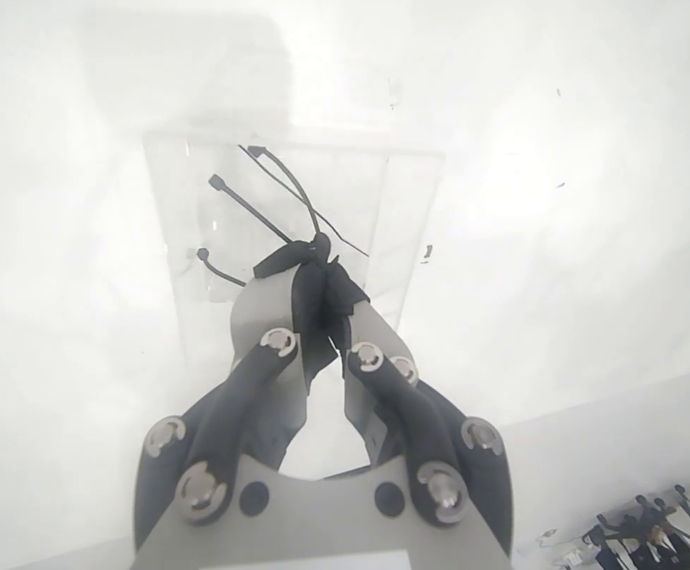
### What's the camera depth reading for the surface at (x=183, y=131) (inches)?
Its depth is about 4.7 in.

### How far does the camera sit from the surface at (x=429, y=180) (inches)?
6.1 in or so.

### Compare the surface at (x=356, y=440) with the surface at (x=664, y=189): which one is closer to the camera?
Looks like the surface at (x=664, y=189).

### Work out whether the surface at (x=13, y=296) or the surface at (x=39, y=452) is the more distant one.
The surface at (x=39, y=452) is the more distant one.

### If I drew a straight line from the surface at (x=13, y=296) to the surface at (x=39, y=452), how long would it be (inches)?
Around 4.9 in.

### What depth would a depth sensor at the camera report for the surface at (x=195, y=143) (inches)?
4.8 in from the camera.

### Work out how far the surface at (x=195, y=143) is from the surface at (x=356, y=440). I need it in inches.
Best guess: 9.5 in.

